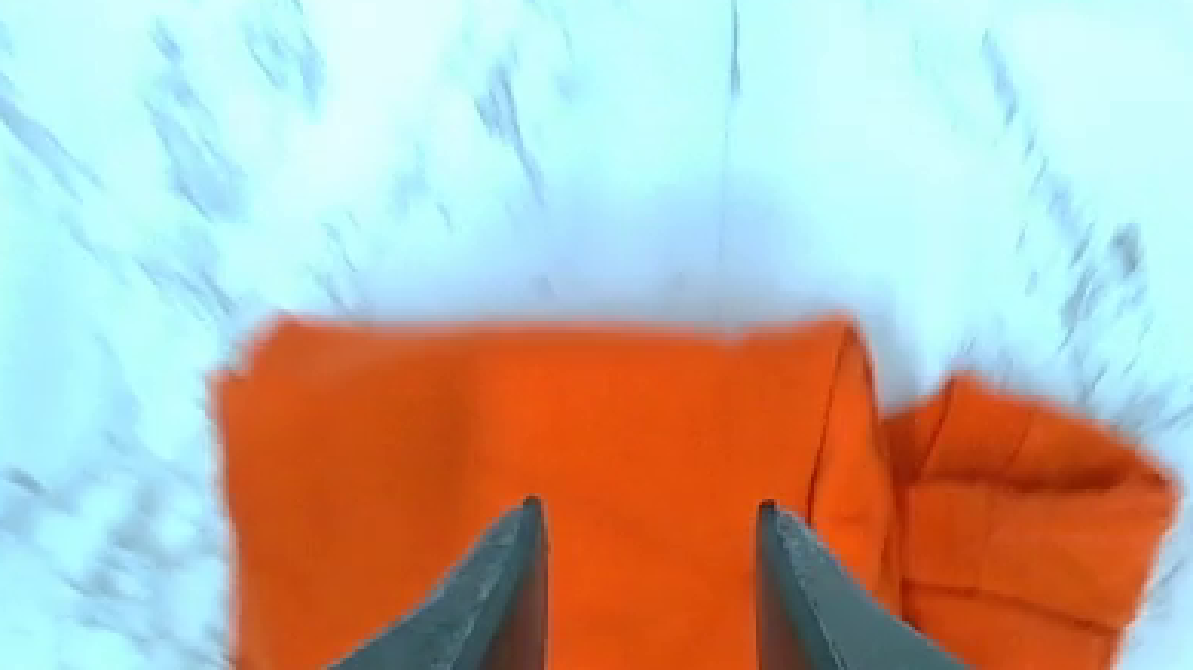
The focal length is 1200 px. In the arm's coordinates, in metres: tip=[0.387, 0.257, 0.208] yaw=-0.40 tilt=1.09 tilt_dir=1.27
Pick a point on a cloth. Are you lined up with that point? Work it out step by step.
Cloth: pixel (998, 521)
Going straight down, the gripper lands at: (787, 591)
Offset right in the picture: about 0.055 m
Offset up in the picture: about 0.016 m
Picture right, in the arm's axes = (cos(yaw), sin(yaw)) = (cos(-0.40), sin(-0.40)) = (0.921, -0.389)
Picture up, in the arm's axes = (-sin(yaw), cos(yaw)) = (0.389, 0.921)
Move = offset right * picture right + offset up * picture up = 0.055 * (0.921, -0.389) + 0.016 * (0.389, 0.921) = (0.057, -0.007) m
New position = tip + move = (0.387, 0.257) + (0.057, -0.007) = (0.444, 0.250) m
Distance to move = sqrt(0.057^2 + (-0.007)^2) = 0.057 m
Lined up (within 0.02 m)? 0.057 >= 0.02, so no
